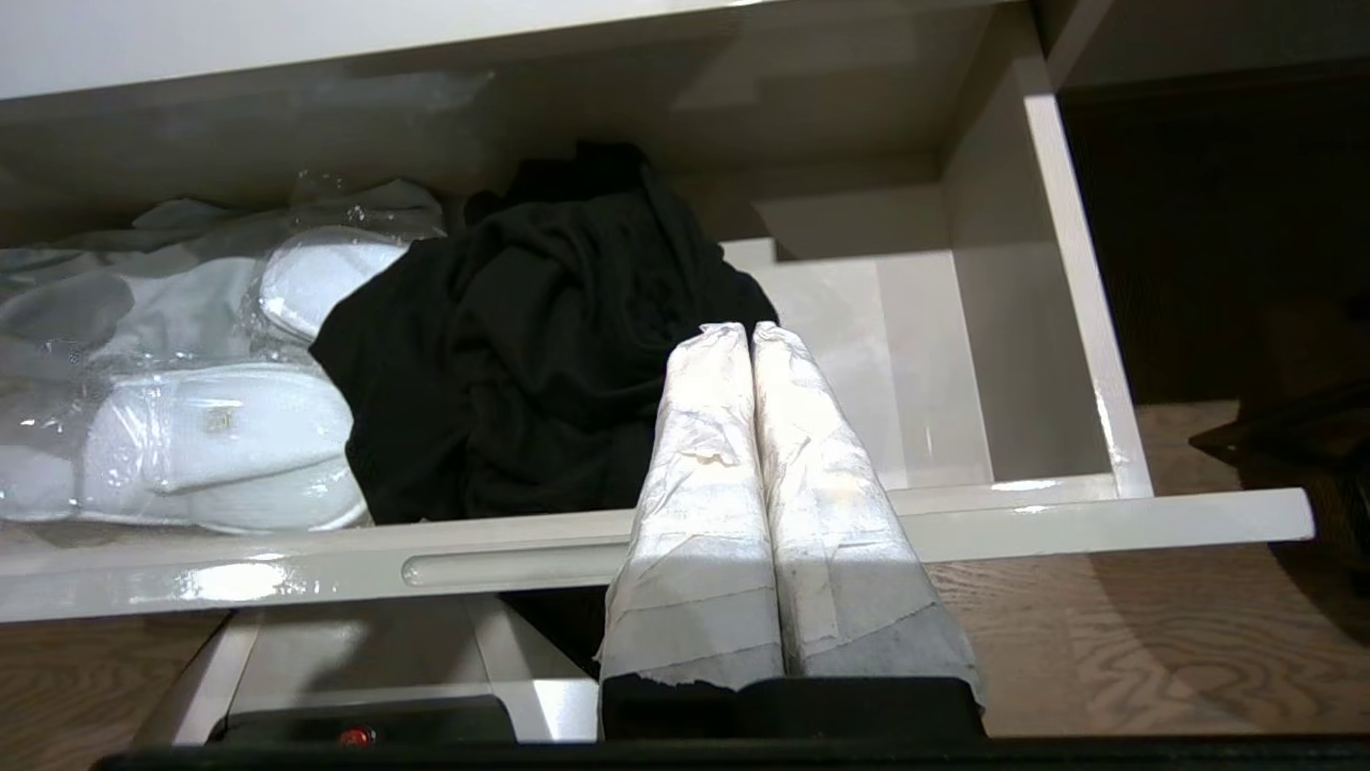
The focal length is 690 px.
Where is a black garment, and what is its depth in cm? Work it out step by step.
Location: (492, 351)
Edges: (367, 499), (701, 232)
Size in the image = √((701 − 367)² + (499 − 232)²) = 428 px
Physical size ≈ 25.1 cm
Distance from the camera = focal length × physical size ÷ size in the image = 690 × 25.1 ÷ 428 = 40.5 cm
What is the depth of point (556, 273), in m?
0.372
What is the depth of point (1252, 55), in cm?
89.5
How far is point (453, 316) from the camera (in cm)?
40.3
